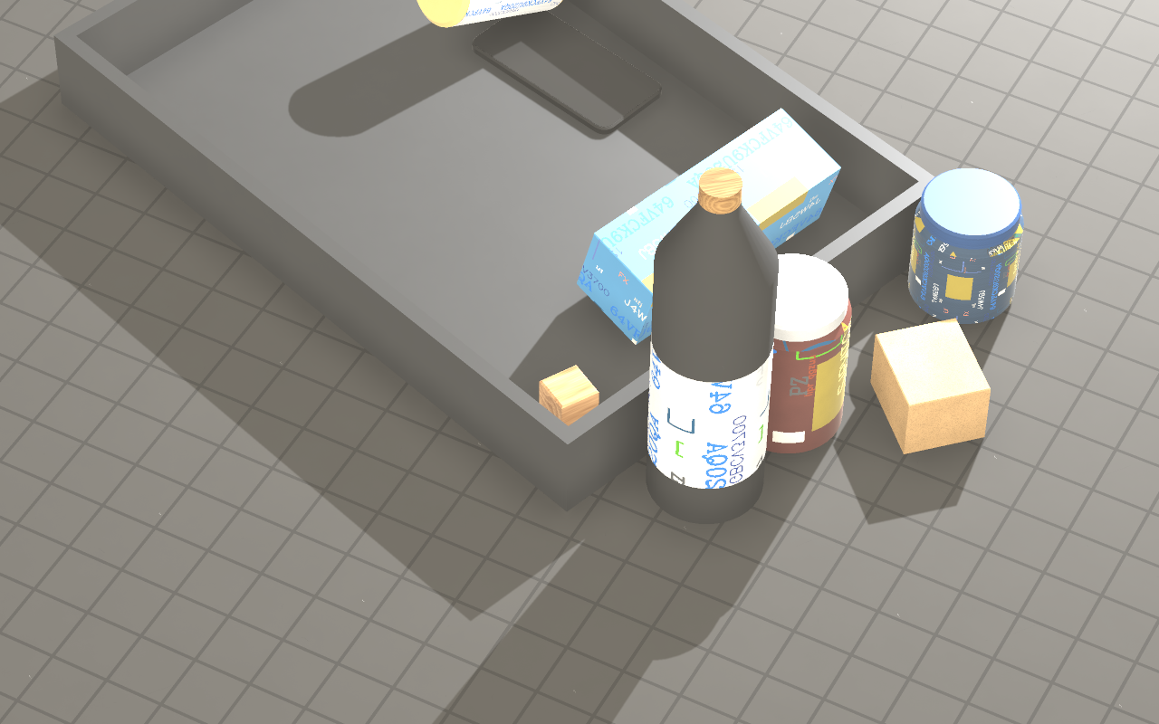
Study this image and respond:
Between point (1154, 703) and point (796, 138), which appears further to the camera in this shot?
point (796, 138)

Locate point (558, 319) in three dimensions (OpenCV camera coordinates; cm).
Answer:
(-1.6, -3.3, 299.6)

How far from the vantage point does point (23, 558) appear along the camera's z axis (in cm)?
283.0

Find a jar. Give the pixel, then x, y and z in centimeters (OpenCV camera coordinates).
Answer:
[808,355], at (16.7, -0.5, 282.3)

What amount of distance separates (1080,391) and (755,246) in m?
0.385

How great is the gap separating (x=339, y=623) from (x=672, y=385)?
11.66 inches

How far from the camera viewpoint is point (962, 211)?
2947 millimetres

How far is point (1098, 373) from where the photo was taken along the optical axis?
116.86 inches

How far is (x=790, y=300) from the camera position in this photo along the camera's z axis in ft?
9.272

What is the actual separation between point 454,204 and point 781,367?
374mm

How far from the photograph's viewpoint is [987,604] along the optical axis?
2.812 meters

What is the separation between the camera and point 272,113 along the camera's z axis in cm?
314.9

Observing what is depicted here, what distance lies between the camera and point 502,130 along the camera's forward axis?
3.139m

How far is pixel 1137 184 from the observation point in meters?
3.109

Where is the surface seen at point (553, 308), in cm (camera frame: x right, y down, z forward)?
(-2.0, -4.2, 300.4)

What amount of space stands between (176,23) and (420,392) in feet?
1.446

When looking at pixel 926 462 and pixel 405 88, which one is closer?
pixel 926 462

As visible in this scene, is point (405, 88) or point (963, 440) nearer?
point (963, 440)
